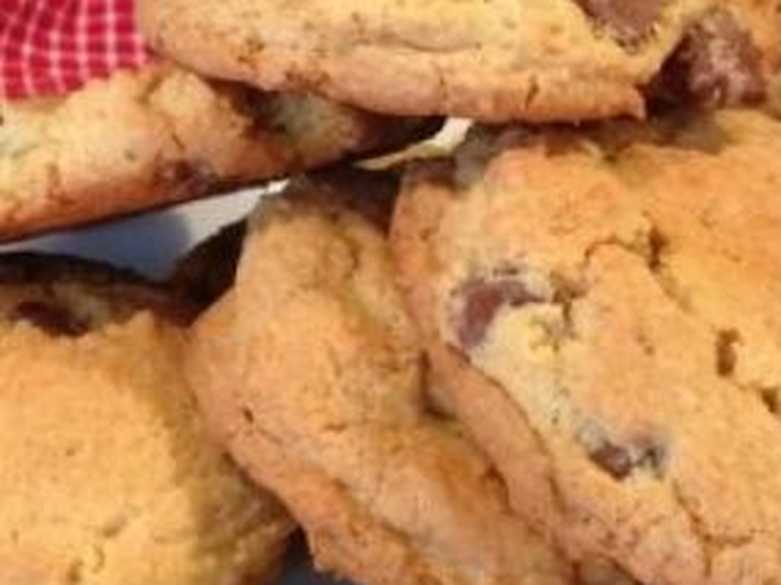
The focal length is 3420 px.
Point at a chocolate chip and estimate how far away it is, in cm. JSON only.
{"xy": [713, 64], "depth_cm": 41.2}
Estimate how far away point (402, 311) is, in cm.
40.4
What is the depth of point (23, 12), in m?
0.563
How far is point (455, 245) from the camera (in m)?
0.393
